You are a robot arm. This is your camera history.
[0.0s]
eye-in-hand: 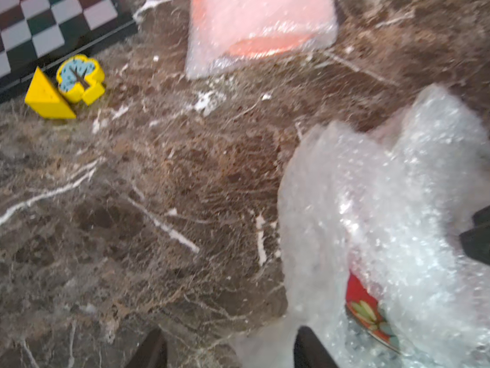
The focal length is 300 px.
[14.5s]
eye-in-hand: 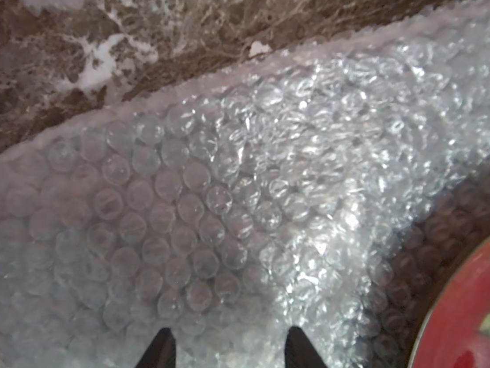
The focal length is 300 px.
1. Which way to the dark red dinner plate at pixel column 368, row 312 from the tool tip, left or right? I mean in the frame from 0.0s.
right
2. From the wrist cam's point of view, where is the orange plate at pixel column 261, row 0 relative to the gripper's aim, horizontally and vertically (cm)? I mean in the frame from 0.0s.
right: 3.4 cm, up: 9.9 cm
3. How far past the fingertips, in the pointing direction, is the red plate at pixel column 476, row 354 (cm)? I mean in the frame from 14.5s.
1.4 cm
